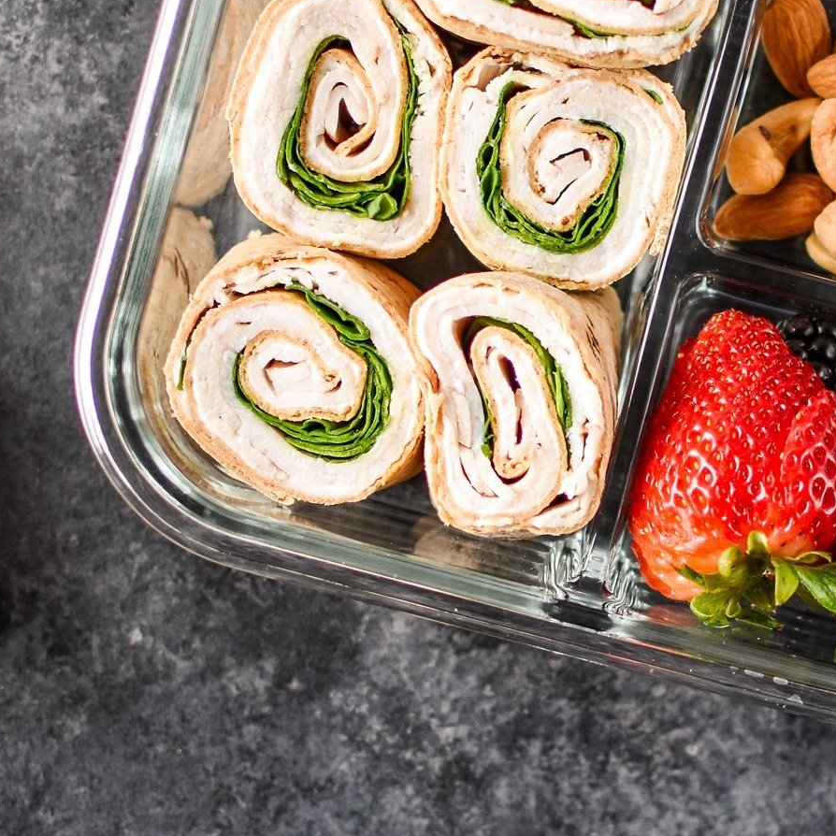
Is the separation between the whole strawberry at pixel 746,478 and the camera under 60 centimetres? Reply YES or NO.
YES
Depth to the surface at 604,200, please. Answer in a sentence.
The surface at 604,200 appears at a camera distance of 36.4 centimetres.
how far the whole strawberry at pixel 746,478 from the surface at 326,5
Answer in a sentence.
The distance of the whole strawberry at pixel 746,478 from the surface at 326,5 is about 12.1 centimetres.
